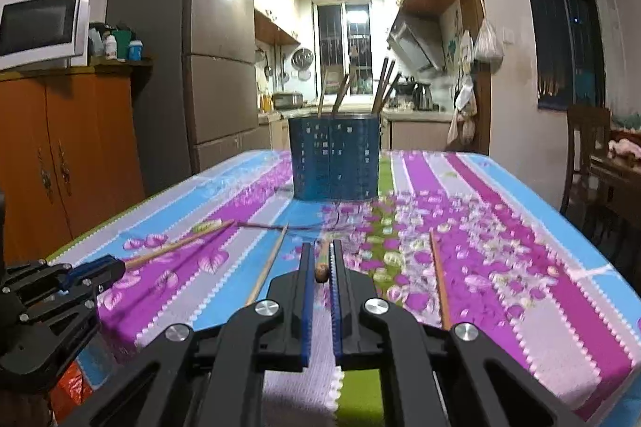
- please estimate depth for the fridge
[centimetres]
- 87 cm
- Does a 6 cm opening suffice to grasp the blue perforated holder across its width? Write 1 for yes and 0 for no.
- 0
- depth from camera for the blue perforated holder
[centimetres]
- 46 cm
- need distance the chopstick at pixel (274, 252) to the fridge at pixel (183, 2)
[centimetres]
- 107 cm
- Need depth of the chopstick at pixel (274, 252) from the camera. [centimetres]
- 33 cm
